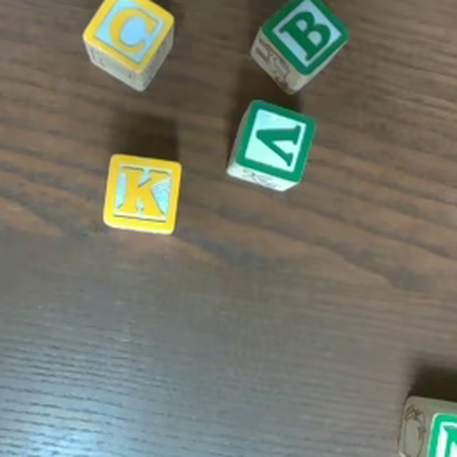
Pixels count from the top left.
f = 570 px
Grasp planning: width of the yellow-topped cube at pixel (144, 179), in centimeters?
2.9 centimeters
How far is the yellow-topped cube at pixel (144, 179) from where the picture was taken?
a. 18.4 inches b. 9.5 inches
b
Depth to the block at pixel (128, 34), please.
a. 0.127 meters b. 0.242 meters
b
